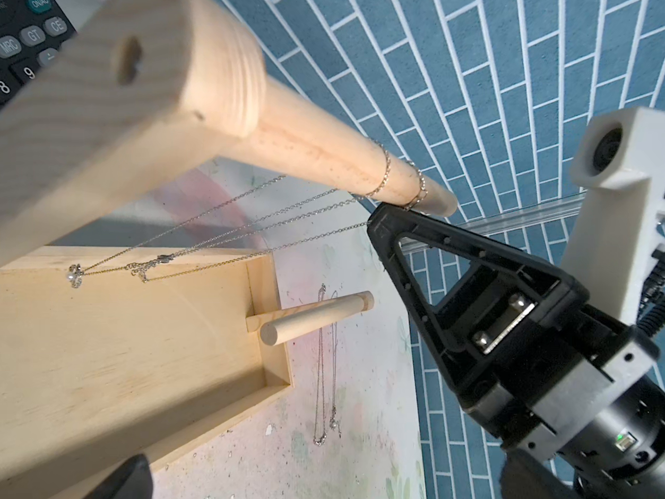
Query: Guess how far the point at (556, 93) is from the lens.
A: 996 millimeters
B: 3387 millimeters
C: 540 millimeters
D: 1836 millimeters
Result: C
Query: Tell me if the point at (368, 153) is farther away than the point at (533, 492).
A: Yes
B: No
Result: A
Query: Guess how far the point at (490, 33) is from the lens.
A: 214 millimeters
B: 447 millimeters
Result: B
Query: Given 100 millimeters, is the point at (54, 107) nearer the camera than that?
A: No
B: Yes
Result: B
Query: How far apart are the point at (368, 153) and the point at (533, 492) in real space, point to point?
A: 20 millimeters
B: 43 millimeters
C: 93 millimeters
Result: C
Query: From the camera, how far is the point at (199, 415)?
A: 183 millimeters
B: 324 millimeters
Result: B
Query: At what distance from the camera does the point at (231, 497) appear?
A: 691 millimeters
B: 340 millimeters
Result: B
